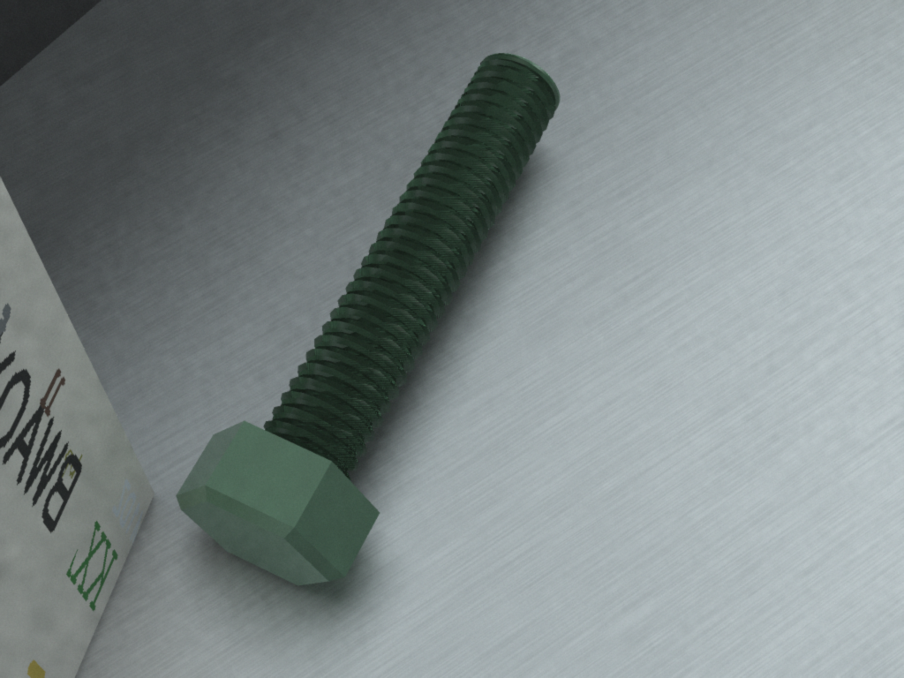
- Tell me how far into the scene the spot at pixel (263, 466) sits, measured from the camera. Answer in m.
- 0.265 meters
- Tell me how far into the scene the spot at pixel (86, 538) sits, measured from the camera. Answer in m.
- 0.263 meters
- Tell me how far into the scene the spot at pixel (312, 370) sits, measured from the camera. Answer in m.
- 0.283 meters
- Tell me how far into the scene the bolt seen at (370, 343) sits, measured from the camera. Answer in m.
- 0.284 meters
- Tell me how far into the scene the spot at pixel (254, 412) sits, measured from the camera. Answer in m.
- 0.304 meters
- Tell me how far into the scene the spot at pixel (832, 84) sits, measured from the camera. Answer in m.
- 0.342 meters
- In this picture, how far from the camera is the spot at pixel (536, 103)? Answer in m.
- 0.313 meters
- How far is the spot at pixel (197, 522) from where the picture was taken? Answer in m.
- 0.279 meters
